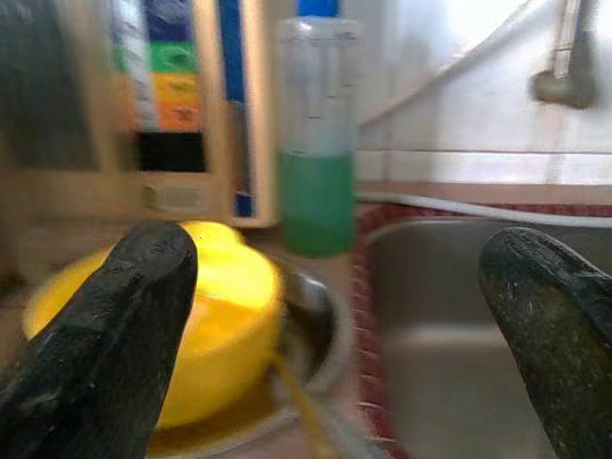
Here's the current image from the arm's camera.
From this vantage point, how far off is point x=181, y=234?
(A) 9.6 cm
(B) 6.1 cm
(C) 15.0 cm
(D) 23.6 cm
(A) 9.6 cm
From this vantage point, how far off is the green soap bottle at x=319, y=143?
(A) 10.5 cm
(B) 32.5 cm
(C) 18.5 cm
(B) 32.5 cm
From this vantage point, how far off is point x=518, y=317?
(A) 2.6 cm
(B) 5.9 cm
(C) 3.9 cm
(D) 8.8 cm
(D) 8.8 cm
